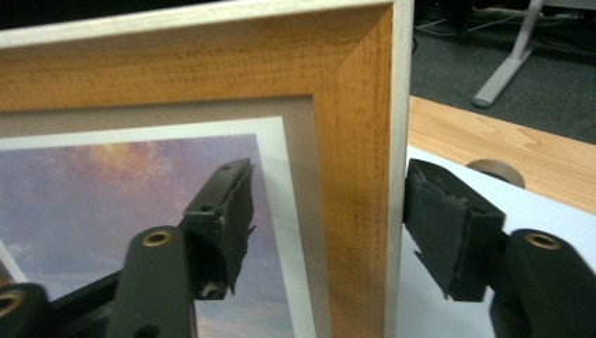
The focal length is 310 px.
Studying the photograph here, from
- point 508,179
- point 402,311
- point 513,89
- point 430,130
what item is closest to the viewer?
point 402,311

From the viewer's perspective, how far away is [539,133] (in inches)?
11.91

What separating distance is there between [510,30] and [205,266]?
1.962m

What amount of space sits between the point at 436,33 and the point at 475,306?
5.719 ft

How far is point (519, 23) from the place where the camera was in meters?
1.480

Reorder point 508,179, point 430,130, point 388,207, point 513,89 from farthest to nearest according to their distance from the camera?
point 513,89 > point 430,130 > point 508,179 > point 388,207

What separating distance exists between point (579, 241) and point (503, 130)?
14.0 cm

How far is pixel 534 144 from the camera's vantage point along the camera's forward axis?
0.294 meters

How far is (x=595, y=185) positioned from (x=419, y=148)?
14.2cm

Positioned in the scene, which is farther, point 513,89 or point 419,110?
point 513,89

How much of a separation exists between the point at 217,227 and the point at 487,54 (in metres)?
1.735

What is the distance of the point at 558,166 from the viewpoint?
27.2 cm

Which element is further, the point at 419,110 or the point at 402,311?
the point at 419,110

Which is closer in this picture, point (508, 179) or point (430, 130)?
point (508, 179)

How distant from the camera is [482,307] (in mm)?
190

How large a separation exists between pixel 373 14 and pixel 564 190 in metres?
0.286

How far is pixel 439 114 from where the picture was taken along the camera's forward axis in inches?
13.59

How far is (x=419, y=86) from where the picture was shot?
1.361 m

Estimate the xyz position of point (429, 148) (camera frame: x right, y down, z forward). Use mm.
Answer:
(136, -21, 314)

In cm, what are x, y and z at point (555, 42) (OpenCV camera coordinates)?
(116.0, -56.3, 136.2)

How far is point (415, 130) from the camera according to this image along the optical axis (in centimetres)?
33.5

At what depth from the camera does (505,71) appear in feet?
4.229

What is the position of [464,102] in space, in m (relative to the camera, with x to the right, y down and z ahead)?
(0.683, -0.271, 1.242)
